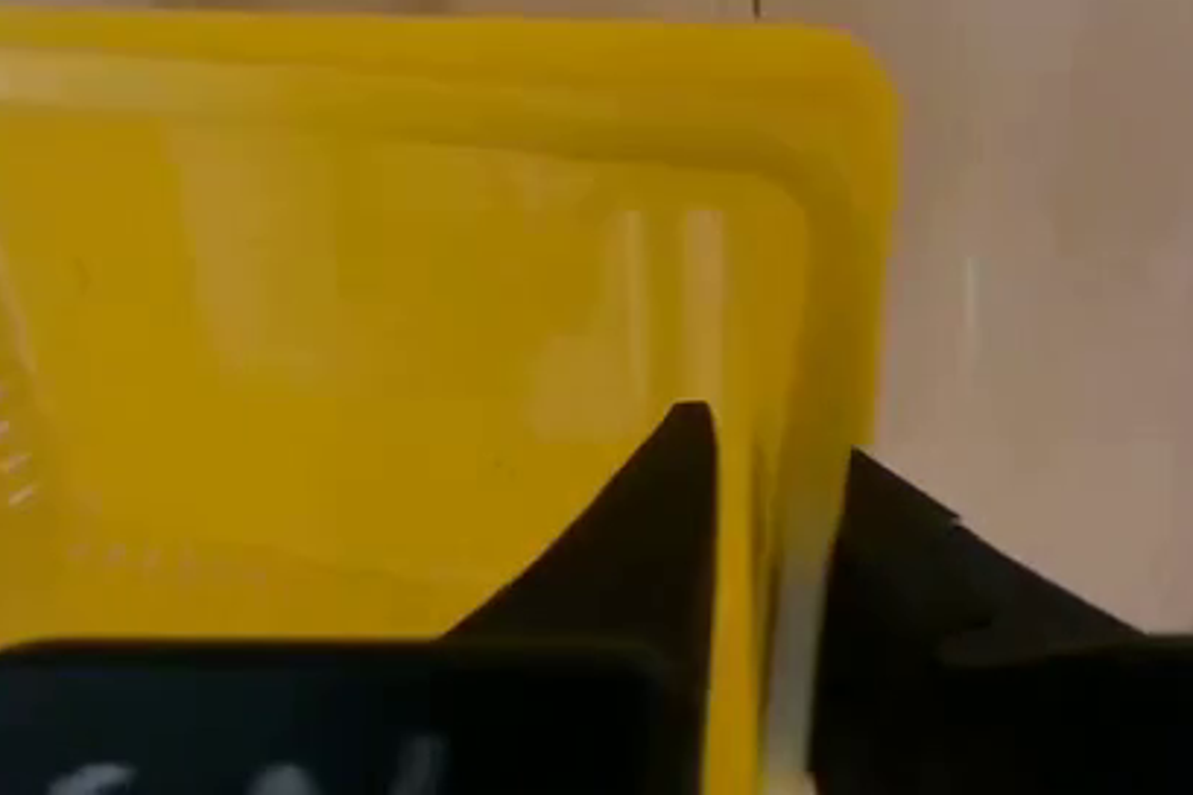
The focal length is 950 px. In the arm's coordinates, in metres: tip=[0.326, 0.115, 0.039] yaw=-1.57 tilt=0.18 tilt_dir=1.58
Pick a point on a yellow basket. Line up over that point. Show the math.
Yellow basket: at (232, 299)
Spot straight below the gripper: (775, 301)
Gap right in the picture ≈ -0.090 m
Gap up in the picture ≈ -0.004 m
Picture right, in the arm's axes = (cos(yaw), sin(yaw)) = (cos(-1.57), sin(-1.57)) = (0.001, -1.000)
Picture up, in the arm's axes = (-sin(yaw), cos(yaw)) = (1.000, 0.001)
Move = gap right × picture right + gap up × picture up = -0.090 × (0.001, -1.000) + (-0.004) × (1.000, 0.001) = (-0.004, 0.090) m
Goal = tip + move = (0.326, 0.115) + (-0.004, 0.090) = (0.322, 0.205) m
Length of the move = √((-0.004)² + 0.090²) = 0.090 m
Lined up to begin with (within 0.02 m)? 0.090 ≥ 0.02, so no
